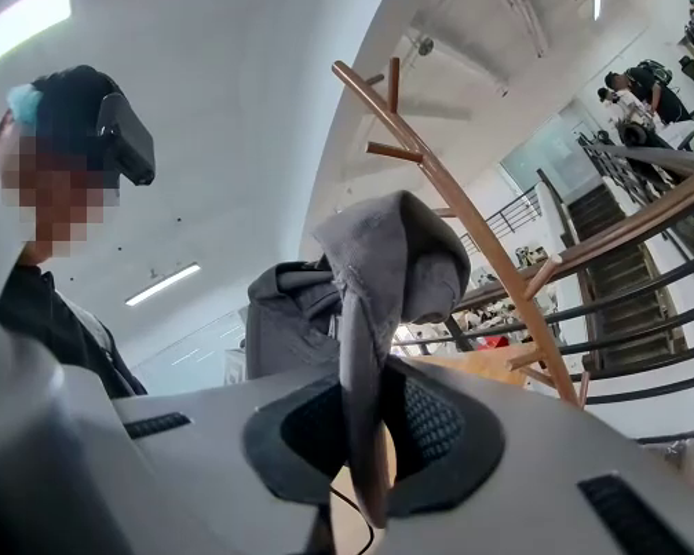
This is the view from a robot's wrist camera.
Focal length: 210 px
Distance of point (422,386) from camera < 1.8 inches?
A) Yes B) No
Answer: B)
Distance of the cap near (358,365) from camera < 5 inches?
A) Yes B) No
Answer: A)
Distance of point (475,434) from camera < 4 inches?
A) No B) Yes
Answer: B)
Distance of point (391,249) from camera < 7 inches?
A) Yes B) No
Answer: A)
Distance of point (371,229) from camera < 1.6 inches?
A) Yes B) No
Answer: B)
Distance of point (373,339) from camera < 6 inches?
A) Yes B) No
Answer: A)
